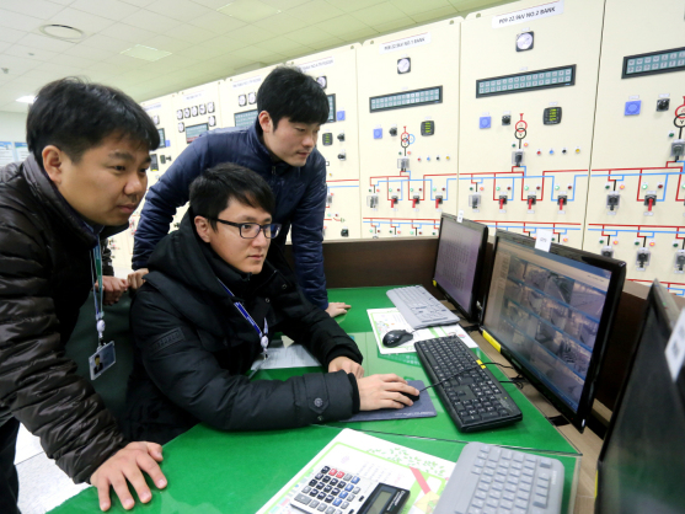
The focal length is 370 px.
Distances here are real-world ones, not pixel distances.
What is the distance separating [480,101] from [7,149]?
389 inches

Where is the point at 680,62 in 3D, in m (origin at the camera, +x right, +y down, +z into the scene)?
(1.85, -1.07, 2.00)

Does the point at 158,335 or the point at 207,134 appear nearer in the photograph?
the point at 158,335

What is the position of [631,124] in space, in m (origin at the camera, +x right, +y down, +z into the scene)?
(1.72, -0.79, 2.17)

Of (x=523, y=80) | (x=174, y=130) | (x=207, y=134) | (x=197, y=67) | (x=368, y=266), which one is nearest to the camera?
(x=207, y=134)

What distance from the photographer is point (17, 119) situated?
8101mm

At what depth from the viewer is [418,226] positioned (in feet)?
10.1

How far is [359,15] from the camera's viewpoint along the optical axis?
14.3ft

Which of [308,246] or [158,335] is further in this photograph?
[308,246]

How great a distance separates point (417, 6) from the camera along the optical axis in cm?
423

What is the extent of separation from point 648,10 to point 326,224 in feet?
8.61

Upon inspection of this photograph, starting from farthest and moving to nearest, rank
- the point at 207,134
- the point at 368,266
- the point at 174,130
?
the point at 174,130, the point at 368,266, the point at 207,134

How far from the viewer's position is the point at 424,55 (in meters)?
2.71

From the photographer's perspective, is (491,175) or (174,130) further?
(174,130)

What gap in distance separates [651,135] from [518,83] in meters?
0.84

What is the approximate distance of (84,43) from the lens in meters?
4.66

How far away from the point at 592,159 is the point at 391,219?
1.47 metres

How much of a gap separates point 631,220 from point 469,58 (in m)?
1.50

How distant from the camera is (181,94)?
4218 millimetres

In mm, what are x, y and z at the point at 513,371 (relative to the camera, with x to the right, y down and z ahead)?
(488, 328, 1043)

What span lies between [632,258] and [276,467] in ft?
8.38

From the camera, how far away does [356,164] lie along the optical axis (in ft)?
10.6

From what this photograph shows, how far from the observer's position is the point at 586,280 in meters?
0.70
